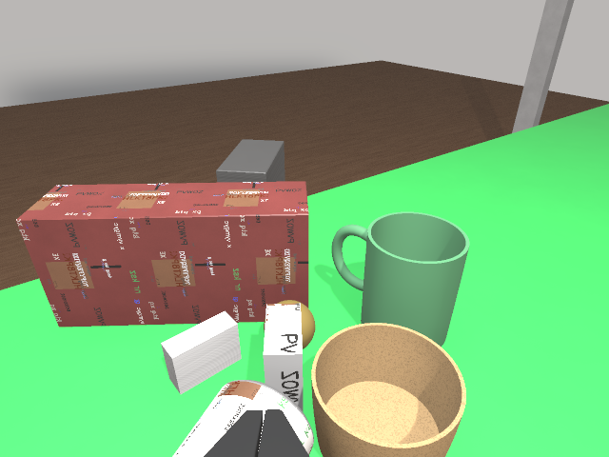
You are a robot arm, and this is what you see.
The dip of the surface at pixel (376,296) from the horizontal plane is 89°.
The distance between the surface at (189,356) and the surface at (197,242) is 8.8 centimetres.
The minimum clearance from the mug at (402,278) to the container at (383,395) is 2.7 centimetres.
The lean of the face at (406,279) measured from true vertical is 0°.
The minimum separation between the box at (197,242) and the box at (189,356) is 2.8 centimetres.
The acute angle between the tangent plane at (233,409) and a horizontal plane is 11°.
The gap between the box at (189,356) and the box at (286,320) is 2.7 centimetres.
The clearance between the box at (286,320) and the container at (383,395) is 0.6 centimetres.
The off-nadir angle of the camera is 60°.
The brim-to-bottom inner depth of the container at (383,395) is 5.4 centimetres.
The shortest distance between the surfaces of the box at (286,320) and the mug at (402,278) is 6.5 centimetres.
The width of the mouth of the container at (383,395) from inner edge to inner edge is 8.8 centimetres.
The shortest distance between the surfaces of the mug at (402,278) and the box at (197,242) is 2.3 centimetres.
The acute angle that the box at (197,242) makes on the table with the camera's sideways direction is 2°.
